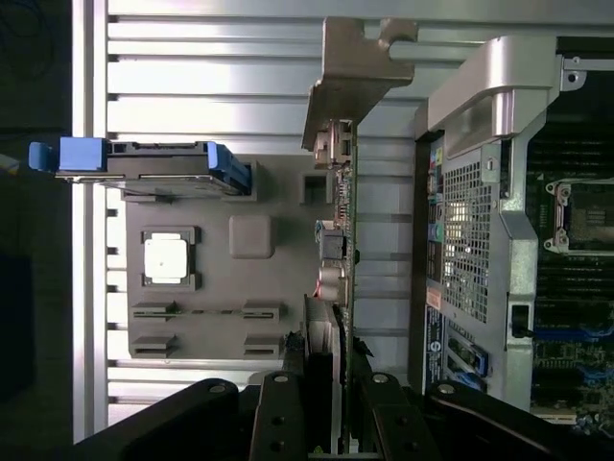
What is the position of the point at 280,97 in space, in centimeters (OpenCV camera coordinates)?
(-2.6, -14.1, 38.8)

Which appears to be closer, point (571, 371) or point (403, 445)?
point (403, 445)

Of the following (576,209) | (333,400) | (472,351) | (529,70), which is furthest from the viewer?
(576,209)

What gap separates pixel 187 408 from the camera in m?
0.089

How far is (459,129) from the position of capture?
308 millimetres

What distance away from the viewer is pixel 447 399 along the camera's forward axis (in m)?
0.097

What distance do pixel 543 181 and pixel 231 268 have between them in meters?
0.321

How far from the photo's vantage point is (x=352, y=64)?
10.0 centimetres

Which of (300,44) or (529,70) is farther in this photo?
(300,44)

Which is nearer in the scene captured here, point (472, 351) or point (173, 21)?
point (472, 351)

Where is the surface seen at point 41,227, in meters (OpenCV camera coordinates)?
(-0.916, -0.027, 1.294)

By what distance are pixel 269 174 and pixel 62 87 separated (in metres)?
1.281

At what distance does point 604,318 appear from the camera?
0.371 m

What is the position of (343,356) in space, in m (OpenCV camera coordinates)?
(0.012, 0.040, 0.125)

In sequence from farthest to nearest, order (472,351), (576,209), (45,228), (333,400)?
(45,228) → (576,209) → (472,351) → (333,400)

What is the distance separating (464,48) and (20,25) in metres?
1.551

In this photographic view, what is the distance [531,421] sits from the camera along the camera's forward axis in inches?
3.41

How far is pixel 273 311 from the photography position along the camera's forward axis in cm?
36.5

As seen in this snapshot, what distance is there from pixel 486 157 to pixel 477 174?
0.032 meters

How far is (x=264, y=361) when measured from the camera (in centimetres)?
39.7

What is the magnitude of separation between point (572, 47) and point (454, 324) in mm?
207

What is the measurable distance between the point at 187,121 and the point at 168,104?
0.027 meters

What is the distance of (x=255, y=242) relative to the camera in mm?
246
